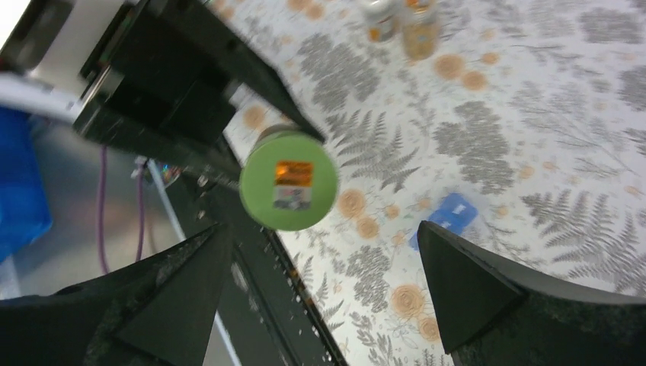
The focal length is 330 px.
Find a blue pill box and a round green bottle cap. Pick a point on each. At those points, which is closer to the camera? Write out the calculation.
Blue pill box: pixel (456, 213), depth ~ 40.3 cm
Round green bottle cap: pixel (288, 177), depth ~ 16.6 cm
Compare the depths: 16.6 < 40.3
Answer: round green bottle cap
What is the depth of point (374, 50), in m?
0.502
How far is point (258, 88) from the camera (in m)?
0.201
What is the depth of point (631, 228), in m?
0.371
